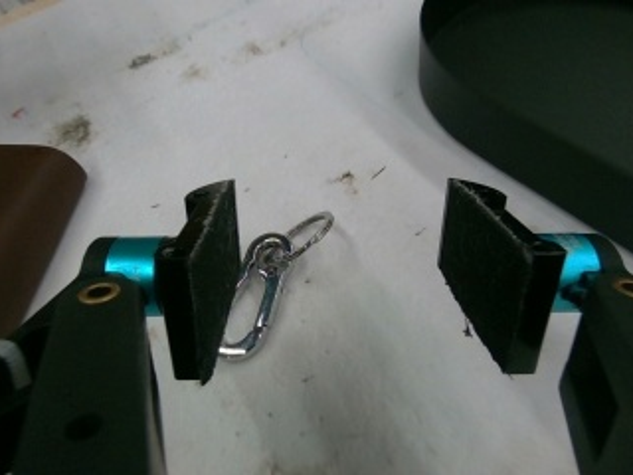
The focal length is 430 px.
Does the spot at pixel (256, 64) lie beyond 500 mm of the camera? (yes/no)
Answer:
no
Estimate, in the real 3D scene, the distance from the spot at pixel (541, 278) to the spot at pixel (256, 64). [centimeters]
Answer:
Around 21.4 cm.
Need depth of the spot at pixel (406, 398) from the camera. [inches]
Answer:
About 5.2 in from the camera.
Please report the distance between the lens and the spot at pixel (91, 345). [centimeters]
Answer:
Close to 6.1 cm.
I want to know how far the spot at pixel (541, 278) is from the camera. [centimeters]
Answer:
7.3 cm or so.
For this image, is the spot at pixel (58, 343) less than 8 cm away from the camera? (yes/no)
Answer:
yes
